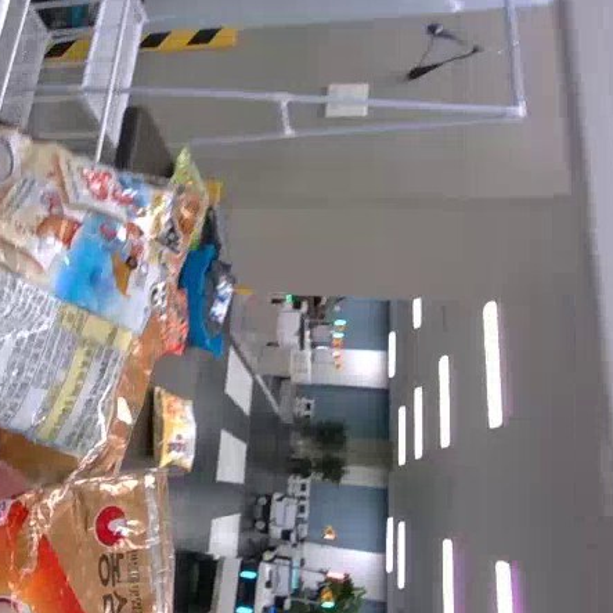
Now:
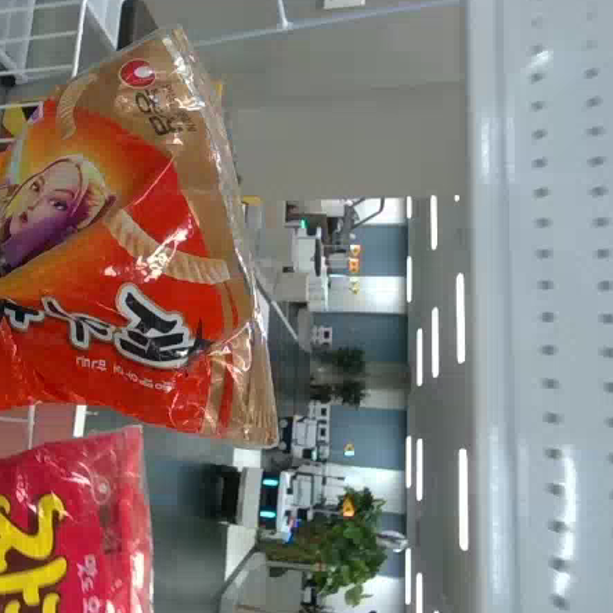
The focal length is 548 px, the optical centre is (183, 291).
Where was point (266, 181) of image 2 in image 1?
[259, 275]
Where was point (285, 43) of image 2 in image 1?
[287, 149]
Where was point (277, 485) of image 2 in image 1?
[255, 577]
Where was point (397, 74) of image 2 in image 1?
[398, 186]
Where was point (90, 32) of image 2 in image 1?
[88, 125]
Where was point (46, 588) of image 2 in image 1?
out of view
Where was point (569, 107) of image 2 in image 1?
out of view
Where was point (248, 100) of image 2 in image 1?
[246, 201]
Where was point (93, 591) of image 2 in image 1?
out of view
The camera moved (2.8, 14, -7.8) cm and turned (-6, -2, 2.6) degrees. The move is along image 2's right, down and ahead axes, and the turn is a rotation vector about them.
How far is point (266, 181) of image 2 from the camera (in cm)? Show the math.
Match in image 1: (259, 275)
Lens distortion: small
With the camera's turn undone = (259, 275) rotated by (6, 2, -2.6) degrees = (277, 213)
Parallax in y = 213 - 181 = 32 px
Pixels from centre = 213 - 291 = -78 px
Depth = (focal length × move down - pixels from centre × move ahead) / parallax = (548 × 14 - (-78) × (-7.8)) / 32 = (7672 - 608.4) / 32 = 7063.6 / 32 = 220.7 cm
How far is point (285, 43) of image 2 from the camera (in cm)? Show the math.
Match in image 1: (287, 149)
Lens distortion: small
With the camera's turn undone = (287, 149) rotated by (6, 2, -2.6) degrees = (303, 79)
Parallax in y = 79 - 43 = 36 px
Pixels from centre = 79 - 291 = -212 px
Depth = (focal length × move down - pixels from centre × move ahead) / parallax = (548 × 14 - (-212) × (-7.8)) / 36 = (7672 - 1653.6) / 36 = 6018.4 / 36 = 167.2 cm
